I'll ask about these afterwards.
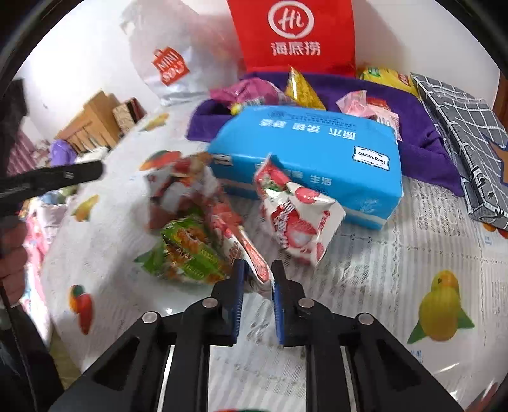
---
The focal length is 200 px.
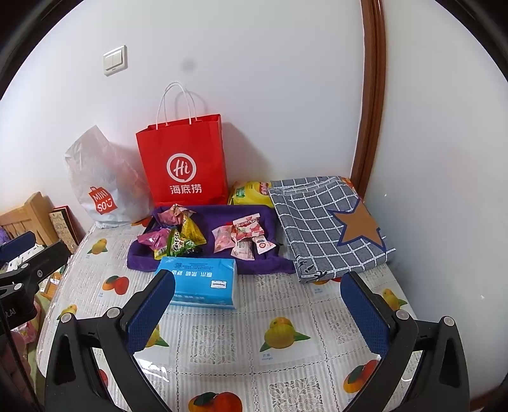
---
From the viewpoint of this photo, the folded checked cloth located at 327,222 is 49 cm away.
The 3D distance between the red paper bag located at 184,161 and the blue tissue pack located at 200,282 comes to 31 cm.
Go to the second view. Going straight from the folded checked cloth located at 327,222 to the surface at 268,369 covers 38 cm.
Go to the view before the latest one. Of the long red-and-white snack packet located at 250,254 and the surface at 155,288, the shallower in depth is the long red-and-white snack packet located at 250,254.
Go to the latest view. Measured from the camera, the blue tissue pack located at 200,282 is 31 cm away.
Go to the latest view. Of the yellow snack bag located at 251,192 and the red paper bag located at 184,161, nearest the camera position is the red paper bag.
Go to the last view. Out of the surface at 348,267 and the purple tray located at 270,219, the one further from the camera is the purple tray located at 270,219.
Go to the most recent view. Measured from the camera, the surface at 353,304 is 9 cm away.
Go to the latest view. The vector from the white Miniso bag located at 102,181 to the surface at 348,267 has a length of 65 cm.
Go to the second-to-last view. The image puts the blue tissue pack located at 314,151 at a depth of 12 cm.
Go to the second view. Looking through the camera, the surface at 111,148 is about 41 cm away.
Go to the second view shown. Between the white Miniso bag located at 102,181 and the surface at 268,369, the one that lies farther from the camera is the white Miniso bag located at 102,181.
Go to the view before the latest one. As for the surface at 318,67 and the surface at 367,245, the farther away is the surface at 318,67.
